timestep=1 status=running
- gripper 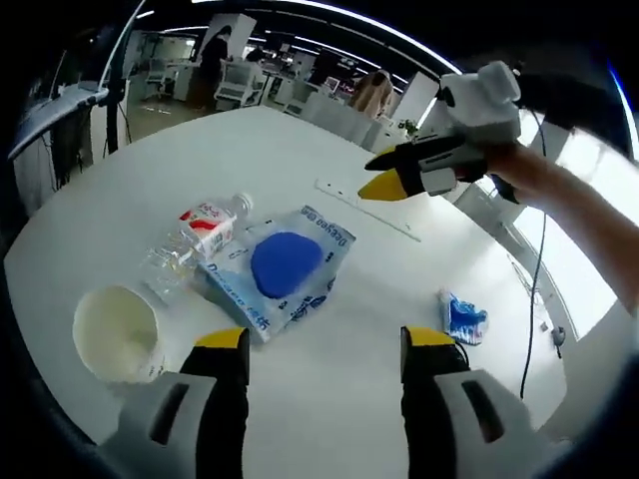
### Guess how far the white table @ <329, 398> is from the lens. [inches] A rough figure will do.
7

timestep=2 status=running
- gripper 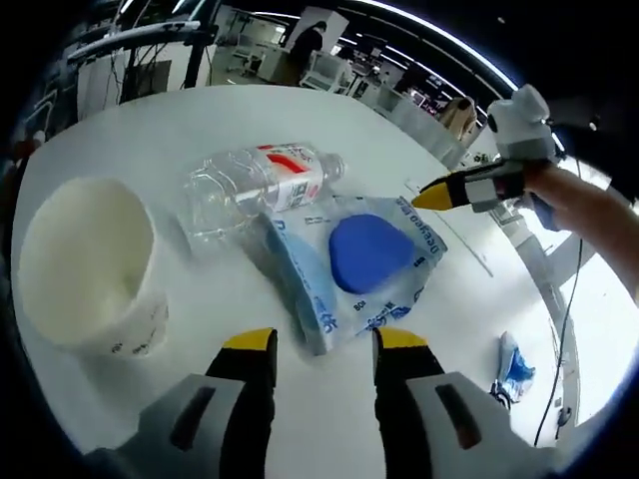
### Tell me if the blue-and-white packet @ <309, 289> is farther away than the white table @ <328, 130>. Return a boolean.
False

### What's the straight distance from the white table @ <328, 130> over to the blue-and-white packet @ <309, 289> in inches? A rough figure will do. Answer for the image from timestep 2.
14

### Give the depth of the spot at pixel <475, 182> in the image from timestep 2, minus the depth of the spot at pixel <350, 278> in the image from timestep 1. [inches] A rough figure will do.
-6

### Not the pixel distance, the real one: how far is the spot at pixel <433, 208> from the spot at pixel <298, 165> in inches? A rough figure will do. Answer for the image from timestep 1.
23

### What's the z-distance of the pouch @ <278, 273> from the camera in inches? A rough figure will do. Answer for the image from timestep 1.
10

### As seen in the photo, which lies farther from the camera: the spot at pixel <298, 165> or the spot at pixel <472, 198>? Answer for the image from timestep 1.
spot at pixel <472, 198>

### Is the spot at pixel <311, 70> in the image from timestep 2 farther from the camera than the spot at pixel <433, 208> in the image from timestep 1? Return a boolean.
True

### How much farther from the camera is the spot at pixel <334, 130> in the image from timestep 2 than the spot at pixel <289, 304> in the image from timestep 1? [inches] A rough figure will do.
7

